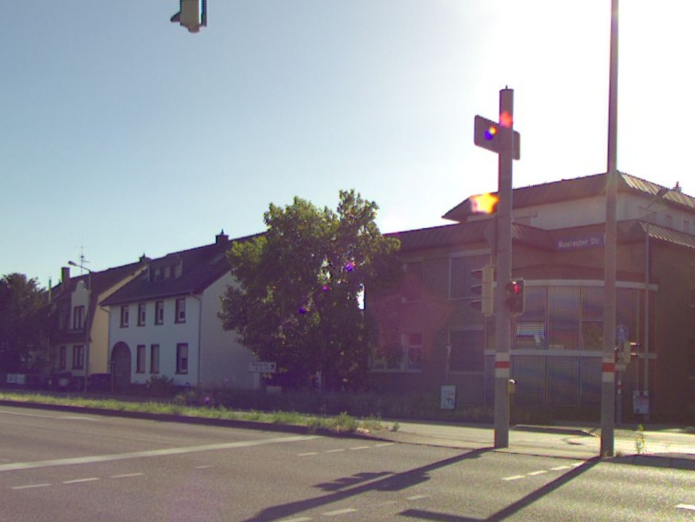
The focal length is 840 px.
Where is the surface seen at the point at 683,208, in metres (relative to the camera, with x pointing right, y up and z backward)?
(18.93, 2.76, -51.46)

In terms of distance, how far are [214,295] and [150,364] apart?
843 cm

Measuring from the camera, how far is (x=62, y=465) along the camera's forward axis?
11.0 meters

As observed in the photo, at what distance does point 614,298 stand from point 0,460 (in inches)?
1376

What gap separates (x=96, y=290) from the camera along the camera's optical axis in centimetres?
6528

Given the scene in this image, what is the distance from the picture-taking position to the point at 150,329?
56548 mm

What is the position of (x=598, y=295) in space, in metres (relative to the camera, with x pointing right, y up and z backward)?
(11.70, -1.65, -41.67)

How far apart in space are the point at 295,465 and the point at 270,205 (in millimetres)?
33321

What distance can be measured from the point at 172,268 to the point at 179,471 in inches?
1877

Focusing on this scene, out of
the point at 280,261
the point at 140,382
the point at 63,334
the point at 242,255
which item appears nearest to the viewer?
the point at 280,261

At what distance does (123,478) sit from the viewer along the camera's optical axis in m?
9.89

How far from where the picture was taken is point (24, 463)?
36.3 ft

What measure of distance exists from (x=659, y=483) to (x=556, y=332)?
31412mm

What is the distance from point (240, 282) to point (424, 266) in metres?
12.3

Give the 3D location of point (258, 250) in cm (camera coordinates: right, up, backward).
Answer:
(-504, 56, -4700)

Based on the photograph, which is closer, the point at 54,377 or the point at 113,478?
the point at 113,478

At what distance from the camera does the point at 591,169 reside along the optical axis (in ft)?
162

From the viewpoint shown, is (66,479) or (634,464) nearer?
(66,479)

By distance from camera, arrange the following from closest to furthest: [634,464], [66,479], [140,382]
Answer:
[66,479] → [634,464] → [140,382]

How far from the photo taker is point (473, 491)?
9.46 meters

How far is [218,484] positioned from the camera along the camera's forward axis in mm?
9532

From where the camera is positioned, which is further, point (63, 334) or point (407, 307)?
point (63, 334)

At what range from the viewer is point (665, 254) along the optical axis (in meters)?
45.1
